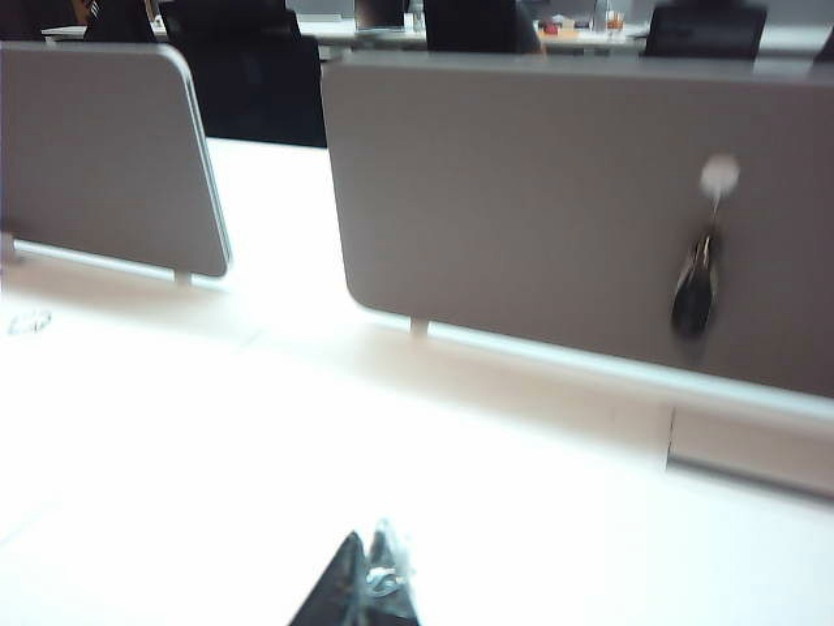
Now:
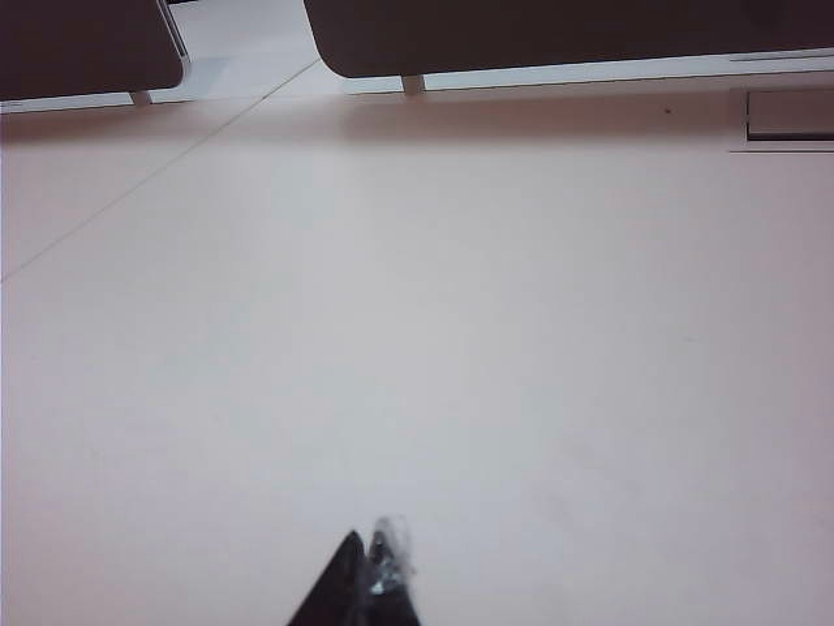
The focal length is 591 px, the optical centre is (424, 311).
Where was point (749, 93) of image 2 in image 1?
[675, 411]
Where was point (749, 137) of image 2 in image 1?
[670, 456]
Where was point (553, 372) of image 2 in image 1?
out of view
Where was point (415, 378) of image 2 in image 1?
out of view
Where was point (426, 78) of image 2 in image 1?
[431, 325]
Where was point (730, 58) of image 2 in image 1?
[665, 369]
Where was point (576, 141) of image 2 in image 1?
[542, 432]
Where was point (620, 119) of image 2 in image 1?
[577, 414]
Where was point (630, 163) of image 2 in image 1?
[579, 469]
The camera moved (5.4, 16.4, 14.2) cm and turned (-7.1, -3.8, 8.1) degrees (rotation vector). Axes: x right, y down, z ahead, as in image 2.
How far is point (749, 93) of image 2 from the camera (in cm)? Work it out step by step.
In image 1: (675, 411)
Lens distortion: small
Corrected for the turn = (675, 411) rotated by (7.1, 3.8, -8.1) degrees = (727, 299)
Parallax in y = 299 - 93 = 206 px
Pixels from centre = 299 - 311 = -12 px
Depth = (focal length · move down - pixels from centre · move ahead) / parallax = (591 · 16.4 - (-12) · 14.2) / 206 = (9692.4 - (-170.4)) / 206 = 9862.8 / 206 = 47.9 cm
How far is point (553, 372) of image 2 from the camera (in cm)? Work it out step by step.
In image 1: out of view, so can't triangulate
Depth by eye ≈ 28.5 cm
